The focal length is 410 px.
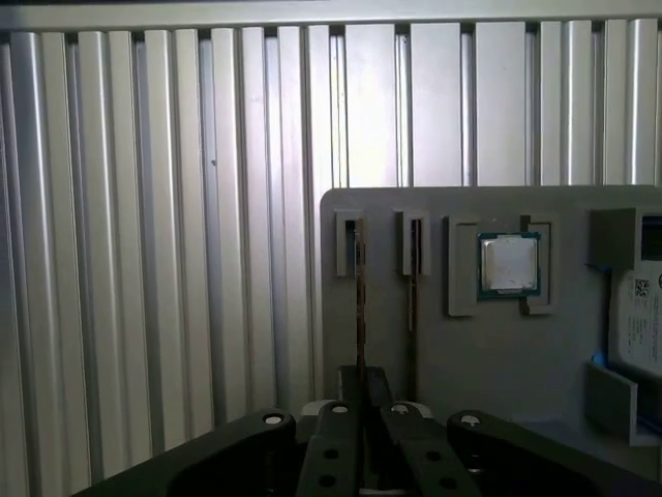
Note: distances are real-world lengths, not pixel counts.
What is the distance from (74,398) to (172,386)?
6.2cm

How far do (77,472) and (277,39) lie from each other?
296 millimetres

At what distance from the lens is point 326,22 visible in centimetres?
24.2

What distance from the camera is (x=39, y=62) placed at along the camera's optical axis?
0.796ft

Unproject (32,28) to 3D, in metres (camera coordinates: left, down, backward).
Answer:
(0.178, -0.133, -0.241)

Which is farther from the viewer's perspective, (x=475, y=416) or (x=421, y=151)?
(x=421, y=151)

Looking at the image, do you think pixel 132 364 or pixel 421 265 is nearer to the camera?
pixel 421 265

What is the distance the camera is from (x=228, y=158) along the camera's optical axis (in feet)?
0.805

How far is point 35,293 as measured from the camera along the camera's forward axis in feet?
0.818

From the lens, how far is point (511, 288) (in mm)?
233

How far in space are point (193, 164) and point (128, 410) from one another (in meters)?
0.158

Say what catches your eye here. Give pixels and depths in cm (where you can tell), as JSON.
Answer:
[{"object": "hard drive", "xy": [635, 321], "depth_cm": 21.9}, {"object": "ram", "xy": [360, 299]}, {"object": "grey holder tray", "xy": [465, 352], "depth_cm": 24.6}, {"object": "processor chip", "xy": [507, 262], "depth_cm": 23.1}]

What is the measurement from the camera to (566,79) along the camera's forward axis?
0.243 m

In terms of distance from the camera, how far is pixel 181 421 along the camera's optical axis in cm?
25.4

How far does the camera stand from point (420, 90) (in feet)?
0.799

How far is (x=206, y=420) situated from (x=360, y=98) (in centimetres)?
21.9

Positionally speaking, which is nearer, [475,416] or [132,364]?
[475,416]

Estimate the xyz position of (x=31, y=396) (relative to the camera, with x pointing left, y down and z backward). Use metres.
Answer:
(0.189, 0.090, -0.254)
